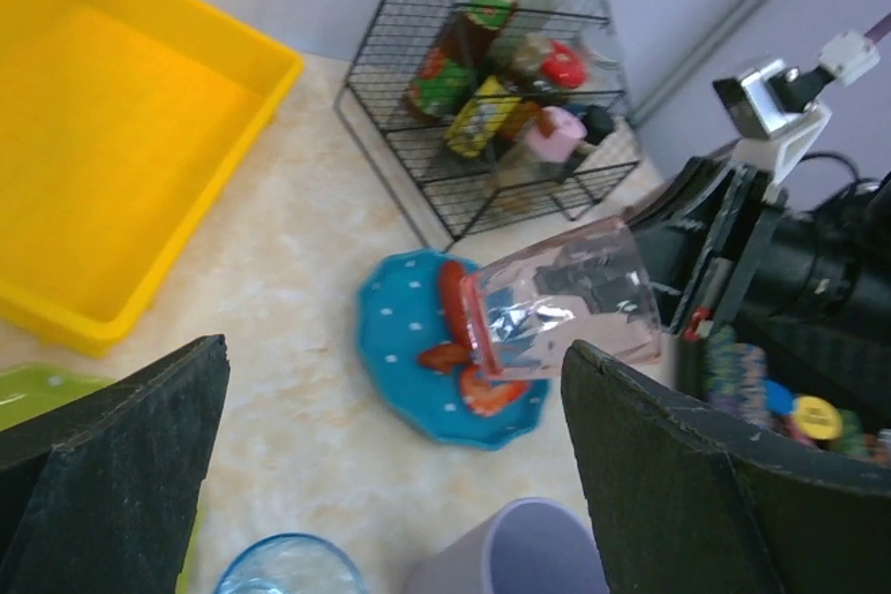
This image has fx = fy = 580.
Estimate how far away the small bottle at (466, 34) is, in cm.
59.2
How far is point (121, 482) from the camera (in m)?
0.093
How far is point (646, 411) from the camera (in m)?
0.098
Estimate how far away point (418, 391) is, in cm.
48.9
